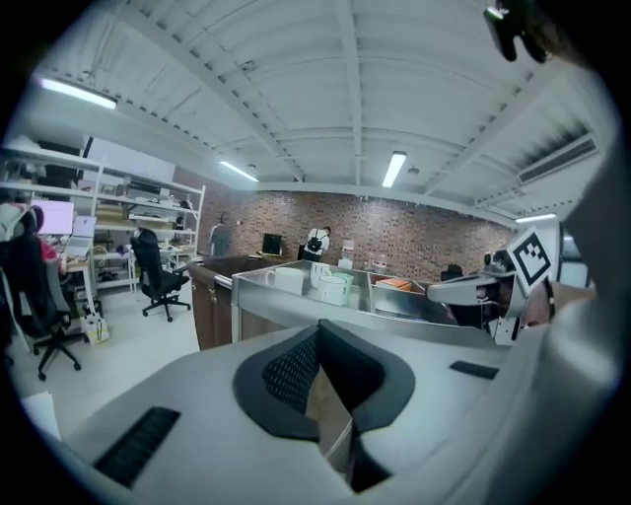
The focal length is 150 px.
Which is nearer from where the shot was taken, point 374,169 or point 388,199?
point 374,169

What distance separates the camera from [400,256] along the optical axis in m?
3.272

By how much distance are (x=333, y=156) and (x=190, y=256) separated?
3.496 meters

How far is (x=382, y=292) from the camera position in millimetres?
448

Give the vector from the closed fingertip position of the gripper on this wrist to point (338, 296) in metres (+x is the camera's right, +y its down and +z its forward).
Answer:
(0.047, 0.072, 0.263)

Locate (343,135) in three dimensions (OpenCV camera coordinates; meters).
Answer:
(0.411, -1.758, 1.989)

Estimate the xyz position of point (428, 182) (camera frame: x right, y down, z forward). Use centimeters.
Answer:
(260.3, -152.6, 285.6)

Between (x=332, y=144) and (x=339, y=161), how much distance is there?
584mm

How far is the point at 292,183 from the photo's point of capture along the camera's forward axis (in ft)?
12.858

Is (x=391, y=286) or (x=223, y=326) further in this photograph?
(x=391, y=286)

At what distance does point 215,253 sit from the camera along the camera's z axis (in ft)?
13.816

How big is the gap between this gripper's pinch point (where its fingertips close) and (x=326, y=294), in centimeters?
27.1

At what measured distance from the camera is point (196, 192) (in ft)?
7.954

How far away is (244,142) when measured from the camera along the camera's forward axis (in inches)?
94.44

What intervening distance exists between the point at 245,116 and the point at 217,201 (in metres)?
3.974

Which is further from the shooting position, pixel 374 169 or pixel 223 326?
pixel 374 169

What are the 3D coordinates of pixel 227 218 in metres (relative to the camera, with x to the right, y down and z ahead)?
(-2.995, -0.983, 4.479)

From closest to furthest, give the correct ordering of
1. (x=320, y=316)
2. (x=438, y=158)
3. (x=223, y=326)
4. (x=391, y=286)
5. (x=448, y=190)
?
(x=320, y=316) < (x=223, y=326) < (x=391, y=286) < (x=438, y=158) < (x=448, y=190)

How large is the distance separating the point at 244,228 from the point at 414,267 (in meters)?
4.846

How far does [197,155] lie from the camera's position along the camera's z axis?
2.509 meters

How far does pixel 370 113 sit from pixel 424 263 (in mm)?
3284

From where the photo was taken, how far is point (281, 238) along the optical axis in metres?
3.661

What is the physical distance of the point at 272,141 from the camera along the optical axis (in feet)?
7.455

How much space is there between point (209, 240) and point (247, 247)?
5.617 feet

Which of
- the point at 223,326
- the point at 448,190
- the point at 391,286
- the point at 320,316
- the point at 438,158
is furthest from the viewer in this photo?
the point at 448,190

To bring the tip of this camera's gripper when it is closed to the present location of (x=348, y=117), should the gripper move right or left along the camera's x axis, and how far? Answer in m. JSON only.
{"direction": "right", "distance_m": 0.416}

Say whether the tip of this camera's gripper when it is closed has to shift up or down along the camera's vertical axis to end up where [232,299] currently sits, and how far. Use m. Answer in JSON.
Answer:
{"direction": "down", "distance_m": 0.078}
